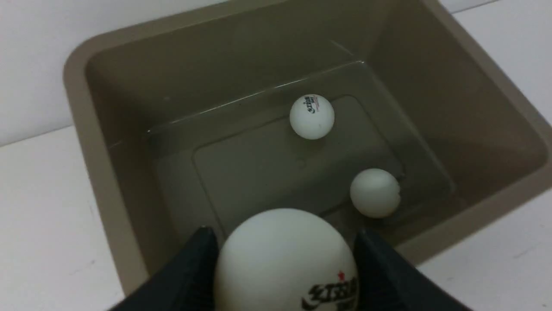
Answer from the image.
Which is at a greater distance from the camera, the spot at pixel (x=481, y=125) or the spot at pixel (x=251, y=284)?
the spot at pixel (x=481, y=125)
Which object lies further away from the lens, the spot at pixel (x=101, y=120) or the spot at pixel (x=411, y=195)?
the spot at pixel (x=411, y=195)
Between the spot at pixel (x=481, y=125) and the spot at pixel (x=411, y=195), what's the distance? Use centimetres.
8 cm
